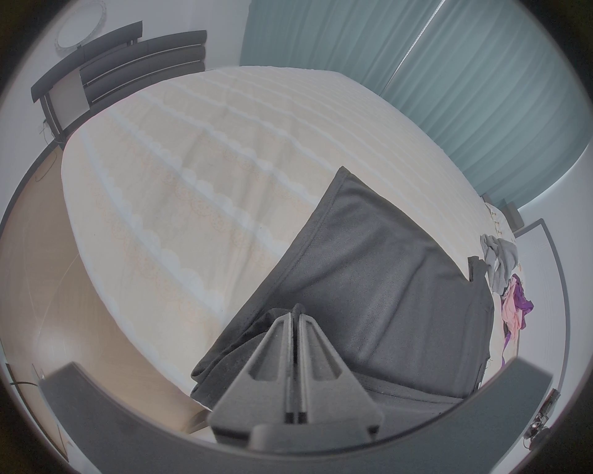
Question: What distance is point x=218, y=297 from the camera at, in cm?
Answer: 12.3 cm

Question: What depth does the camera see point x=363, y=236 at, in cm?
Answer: 18.7 cm

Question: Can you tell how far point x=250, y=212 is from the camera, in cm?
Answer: 16.2 cm

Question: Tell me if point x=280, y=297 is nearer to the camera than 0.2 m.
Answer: Yes

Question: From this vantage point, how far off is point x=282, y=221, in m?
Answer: 0.169 m

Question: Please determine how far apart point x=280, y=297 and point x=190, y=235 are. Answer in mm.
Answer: 101 mm

